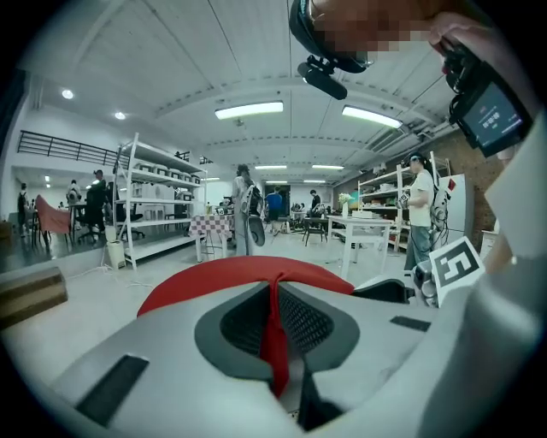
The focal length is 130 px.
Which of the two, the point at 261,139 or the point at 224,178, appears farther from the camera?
the point at 224,178

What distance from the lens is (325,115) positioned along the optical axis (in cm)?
229.6

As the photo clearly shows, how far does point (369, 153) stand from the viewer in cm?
360.7

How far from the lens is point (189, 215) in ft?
10.640

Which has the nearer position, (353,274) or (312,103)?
(353,274)

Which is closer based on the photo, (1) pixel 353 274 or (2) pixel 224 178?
(1) pixel 353 274

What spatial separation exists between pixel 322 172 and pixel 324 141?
191.3 cm

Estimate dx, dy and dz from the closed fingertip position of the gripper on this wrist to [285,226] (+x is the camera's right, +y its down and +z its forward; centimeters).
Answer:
(47.3, 23.9, 476.5)

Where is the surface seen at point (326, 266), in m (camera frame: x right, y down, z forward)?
(0.894, 0.787, 1.959)

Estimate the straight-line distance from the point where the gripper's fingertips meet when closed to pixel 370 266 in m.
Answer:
2.473

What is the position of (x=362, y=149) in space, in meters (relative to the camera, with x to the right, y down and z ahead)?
(2.760, -2.120, 3.200)

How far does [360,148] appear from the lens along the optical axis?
10.517 feet

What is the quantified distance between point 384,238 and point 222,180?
18.701 feet

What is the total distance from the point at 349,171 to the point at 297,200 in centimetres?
267.5

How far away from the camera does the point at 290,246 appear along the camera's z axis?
3.063 m

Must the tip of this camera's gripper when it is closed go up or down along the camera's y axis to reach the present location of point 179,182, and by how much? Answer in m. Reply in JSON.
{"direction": "up", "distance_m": 0.803}

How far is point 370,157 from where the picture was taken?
3888 mm

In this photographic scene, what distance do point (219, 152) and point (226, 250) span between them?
3.667m

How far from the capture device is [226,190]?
533.2cm

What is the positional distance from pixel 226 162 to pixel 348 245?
5.210 metres

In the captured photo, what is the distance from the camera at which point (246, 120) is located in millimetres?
2555

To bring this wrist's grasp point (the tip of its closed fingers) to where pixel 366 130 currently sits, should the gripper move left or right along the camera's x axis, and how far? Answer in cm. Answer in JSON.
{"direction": "right", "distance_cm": 243.0}

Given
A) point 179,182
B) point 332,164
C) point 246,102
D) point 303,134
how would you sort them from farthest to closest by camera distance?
1. point 332,164
2. point 303,134
3. point 179,182
4. point 246,102

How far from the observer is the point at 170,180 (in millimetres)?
2048

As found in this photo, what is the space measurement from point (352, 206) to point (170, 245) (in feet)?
21.401

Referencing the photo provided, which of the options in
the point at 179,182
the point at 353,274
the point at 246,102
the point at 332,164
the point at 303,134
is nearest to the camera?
the point at 353,274

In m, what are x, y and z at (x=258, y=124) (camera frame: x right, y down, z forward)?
(-0.336, -2.300, 2.742)
